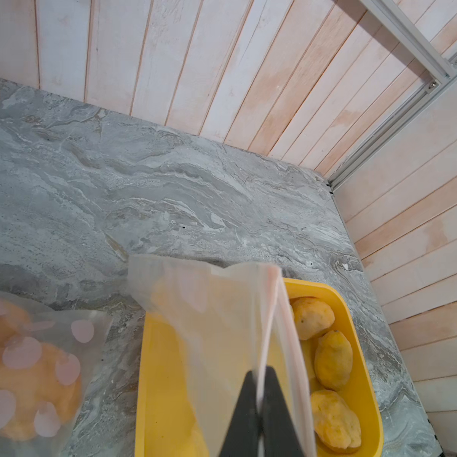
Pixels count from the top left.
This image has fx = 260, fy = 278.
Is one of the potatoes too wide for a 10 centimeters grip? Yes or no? No.
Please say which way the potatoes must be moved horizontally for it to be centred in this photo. left
